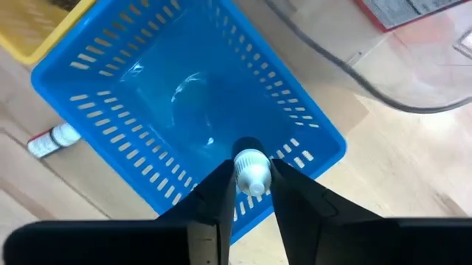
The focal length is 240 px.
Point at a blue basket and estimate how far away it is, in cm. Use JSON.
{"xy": [111, 82], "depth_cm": 17.6}
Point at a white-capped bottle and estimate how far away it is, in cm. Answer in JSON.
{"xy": [251, 171], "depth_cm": 9.7}
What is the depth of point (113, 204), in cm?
20.6
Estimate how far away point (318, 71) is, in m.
0.185
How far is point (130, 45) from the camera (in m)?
0.166
